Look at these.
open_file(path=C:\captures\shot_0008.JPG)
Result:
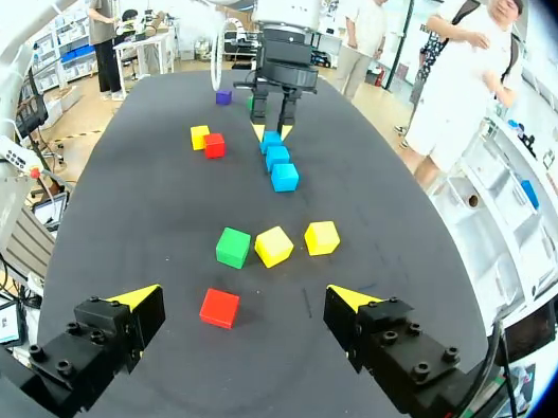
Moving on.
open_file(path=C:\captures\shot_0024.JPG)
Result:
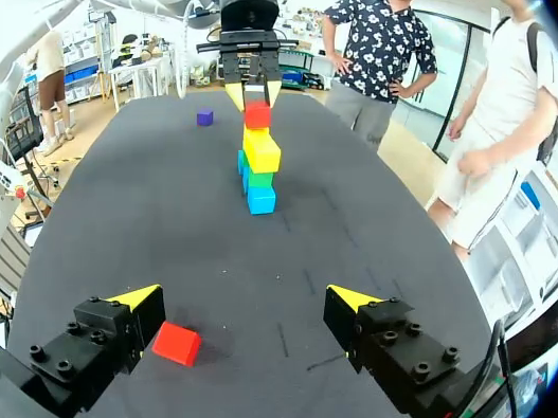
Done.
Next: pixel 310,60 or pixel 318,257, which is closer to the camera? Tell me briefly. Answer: Closer: pixel 318,257
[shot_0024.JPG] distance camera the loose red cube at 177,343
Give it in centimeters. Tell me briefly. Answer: I'd say 13.9 centimeters.
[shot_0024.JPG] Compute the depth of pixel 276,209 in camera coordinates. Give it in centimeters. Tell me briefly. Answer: Its depth is about 31.2 centimeters.
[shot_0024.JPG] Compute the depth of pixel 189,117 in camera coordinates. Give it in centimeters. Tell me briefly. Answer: Somewhere near 49.8 centimeters.
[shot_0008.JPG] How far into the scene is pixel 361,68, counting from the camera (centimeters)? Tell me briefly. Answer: Estimated at 165.9 centimeters.
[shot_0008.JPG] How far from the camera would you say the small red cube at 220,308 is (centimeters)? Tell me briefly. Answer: Somewhere near 18.5 centimeters.
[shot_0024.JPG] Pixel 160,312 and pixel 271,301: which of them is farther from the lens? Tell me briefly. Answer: Pixel 271,301, I'd say.
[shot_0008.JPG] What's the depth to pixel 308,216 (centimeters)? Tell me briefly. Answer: Estimated at 31.3 centimeters.
